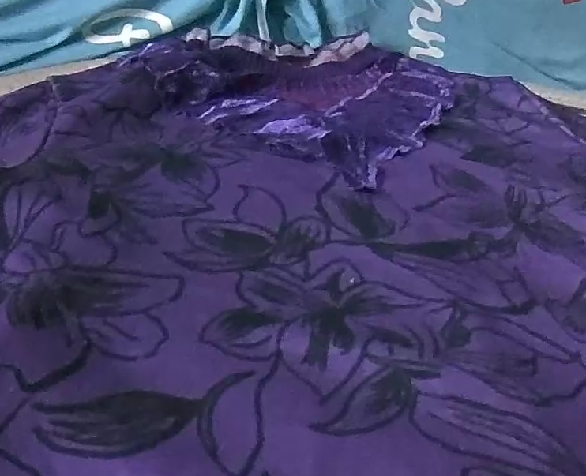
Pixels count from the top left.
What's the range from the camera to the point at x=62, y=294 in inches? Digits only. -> 8.8
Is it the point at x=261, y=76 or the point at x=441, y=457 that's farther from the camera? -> point at x=261, y=76
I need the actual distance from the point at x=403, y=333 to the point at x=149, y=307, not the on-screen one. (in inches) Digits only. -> 4.0
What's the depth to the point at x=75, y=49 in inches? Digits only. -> 18.7
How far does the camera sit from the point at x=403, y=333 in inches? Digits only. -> 9.0
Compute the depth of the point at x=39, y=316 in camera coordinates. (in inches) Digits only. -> 8.2
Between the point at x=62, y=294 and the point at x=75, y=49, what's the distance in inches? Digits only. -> 13.1
